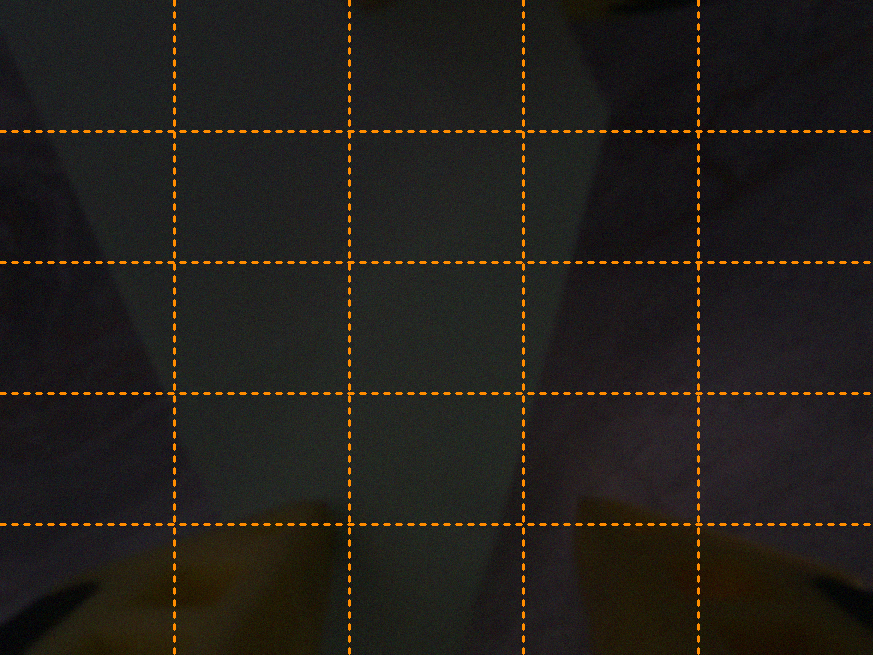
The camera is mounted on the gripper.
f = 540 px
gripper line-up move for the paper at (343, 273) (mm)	left 22, then up 35
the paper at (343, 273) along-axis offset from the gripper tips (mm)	33
